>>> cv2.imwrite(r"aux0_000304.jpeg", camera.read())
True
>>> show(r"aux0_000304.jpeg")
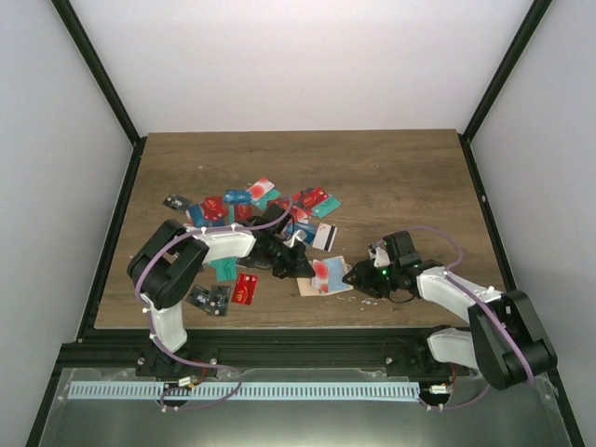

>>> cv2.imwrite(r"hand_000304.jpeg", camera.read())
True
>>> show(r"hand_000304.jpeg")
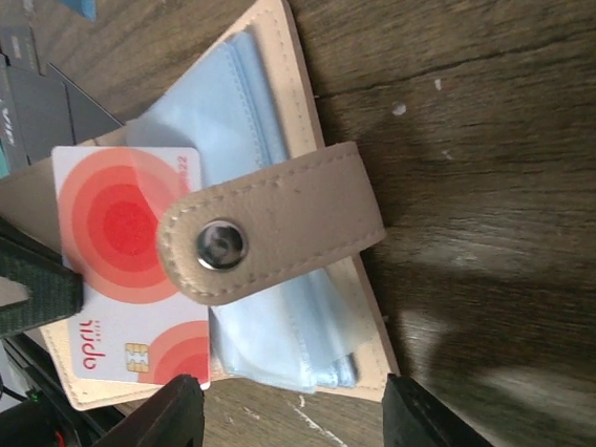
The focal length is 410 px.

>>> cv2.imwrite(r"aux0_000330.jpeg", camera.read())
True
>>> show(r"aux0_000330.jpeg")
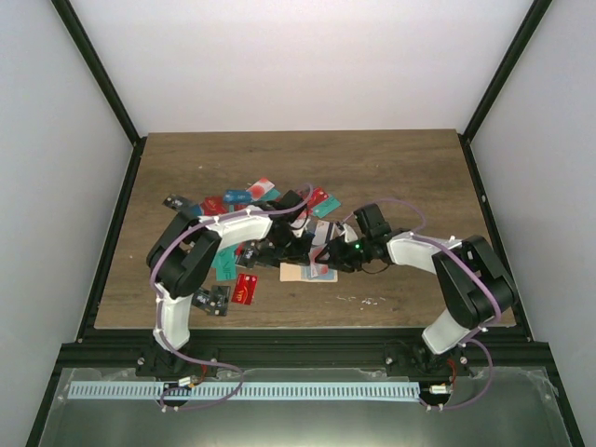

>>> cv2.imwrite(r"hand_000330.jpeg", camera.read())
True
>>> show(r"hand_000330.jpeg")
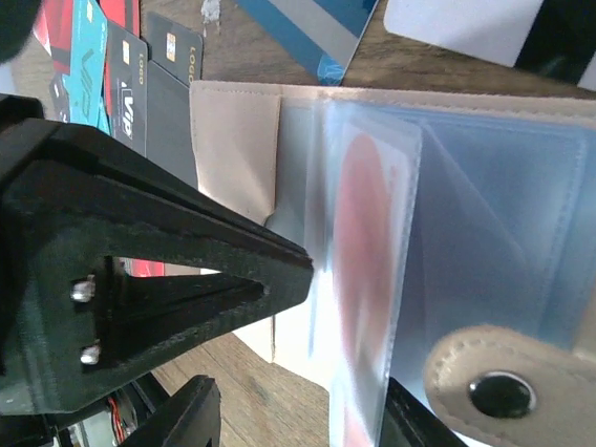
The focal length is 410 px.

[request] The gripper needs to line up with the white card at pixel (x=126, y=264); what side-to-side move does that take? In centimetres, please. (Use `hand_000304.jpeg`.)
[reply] Left by 5.8 centimetres.
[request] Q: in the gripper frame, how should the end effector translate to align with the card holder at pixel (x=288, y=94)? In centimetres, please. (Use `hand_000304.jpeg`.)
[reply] Left by 0.1 centimetres; up by 6.4 centimetres.
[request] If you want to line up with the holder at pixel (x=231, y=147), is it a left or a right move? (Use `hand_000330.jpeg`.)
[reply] Left.
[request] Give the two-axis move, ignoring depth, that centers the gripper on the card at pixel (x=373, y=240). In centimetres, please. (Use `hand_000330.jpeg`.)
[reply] Right by 1.8 centimetres; up by 3.4 centimetres.
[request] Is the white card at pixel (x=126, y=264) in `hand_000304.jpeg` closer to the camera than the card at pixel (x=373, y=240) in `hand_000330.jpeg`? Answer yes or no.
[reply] No.
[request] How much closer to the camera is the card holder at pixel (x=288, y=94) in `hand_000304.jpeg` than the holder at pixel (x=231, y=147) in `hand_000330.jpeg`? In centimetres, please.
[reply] 5.3 centimetres.
